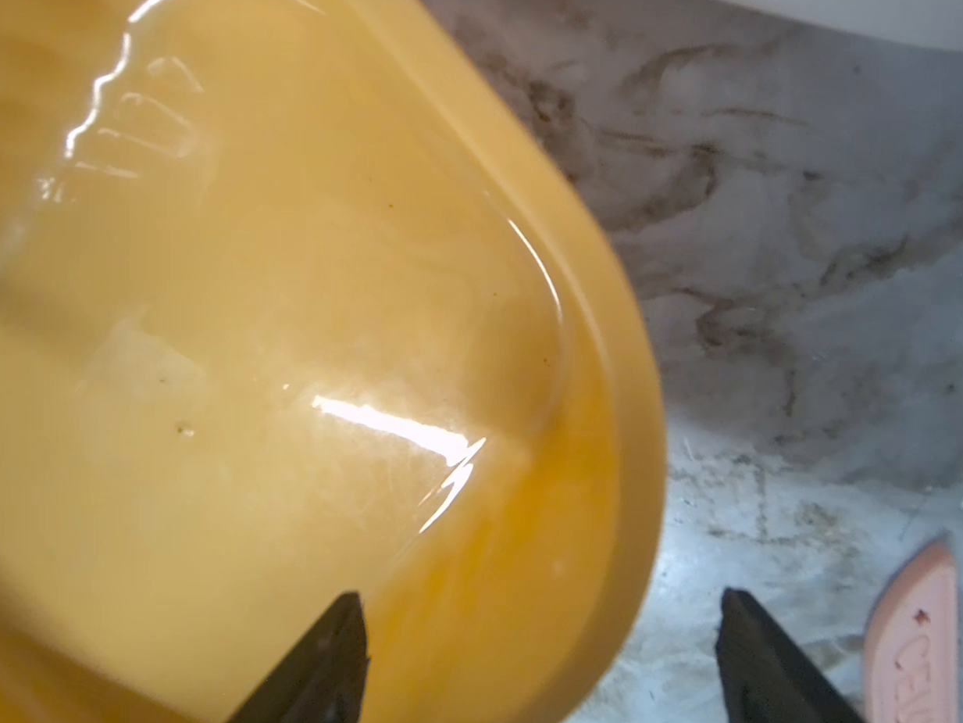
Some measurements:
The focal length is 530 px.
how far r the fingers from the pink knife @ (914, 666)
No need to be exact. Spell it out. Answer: four inches
